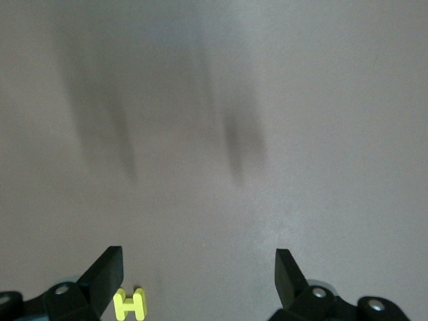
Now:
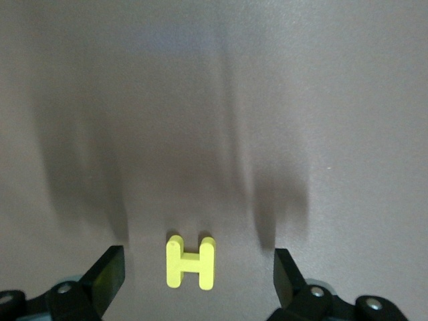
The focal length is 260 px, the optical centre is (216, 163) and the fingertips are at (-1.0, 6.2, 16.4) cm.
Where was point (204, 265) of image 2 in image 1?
[136, 306]
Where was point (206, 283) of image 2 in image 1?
[140, 316]
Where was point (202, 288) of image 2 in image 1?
[138, 319]
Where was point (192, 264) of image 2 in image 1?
[130, 306]
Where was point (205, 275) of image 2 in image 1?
[138, 312]
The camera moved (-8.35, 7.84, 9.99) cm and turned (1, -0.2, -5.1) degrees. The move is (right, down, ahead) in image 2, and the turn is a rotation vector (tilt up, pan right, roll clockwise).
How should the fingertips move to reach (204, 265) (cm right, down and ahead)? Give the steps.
Same point in image 1: (136, 306)
Lens distortion: small
Without the rotation = (136, 306) rotated by (-1, 0.2, 5.1) degrees = (124, 304)
Parallax in x = 124 - 204 = -80 px
Pixels from centre = 124 - 216 = -92 px
Depth = (focal length · move right - pixels from centre · move ahead) / parallax = (260 · (-8.35) - (-92) · 9.99) / (-80) = (-2171 - (-919.08)) / (-80) = -1251.92 / (-80) = 15.6 cm
Right of the camera = (x - centre x) · depth / focal length = (204 - 216) · 15.6 / 260 = -0.7 cm
Down from the camera = (y - centre y) · depth / focal length = (265 - 163) · 15.6 / 260 = 6.1 cm
From the fingertips = (right, down, depth) - fingertips = (-0.7, 6.1, 15.6) - (-1.0, 6.2, 16.4) = (0.3, -0.1, -0.8) cm
Between the fingers? yes
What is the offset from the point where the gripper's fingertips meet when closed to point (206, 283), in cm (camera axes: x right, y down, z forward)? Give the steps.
Same point in image 1: (140, 316)
Lens distortion: small
Without the rotation = (140, 316) rotated by (-1, 0.2, 5.1) degrees = (127, 315)
Parallax in x = 127 - 206 = -79 px
Pixels from centre = 127 - 216 = -89 px
Depth = (focal length · move right - pixels from centre · move ahead) / parallax = (260 · (-8.35) - (-89) · 9.99) / (-79) = (-2171 - (-889.11)) / (-79) = -1281.89 / (-79) = 16.2 cm
Right of the camera = (x - centre x) · depth / focal length = (206 - 216) · 16.2 / 260 = -0.6 cm
Down from the camera = (y - centre y) · depth / focal length = (283 - 163) · 16.2 / 260 = 7.5 cm
From the fingertips = (right, down, depth) - fingertips = (-0.6, 7.5, 16.2) - (-1.0, 6.2, 16.4) = (0.4, 1.3, -0.2) cm
Between the fingers? maybe
